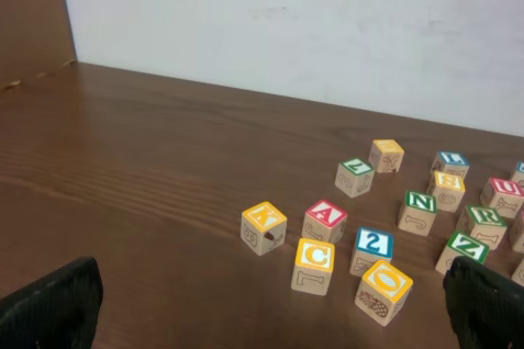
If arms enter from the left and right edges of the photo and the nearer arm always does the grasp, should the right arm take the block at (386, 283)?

yes

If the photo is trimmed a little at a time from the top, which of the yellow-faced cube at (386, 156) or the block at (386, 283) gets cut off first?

the yellow-faced cube

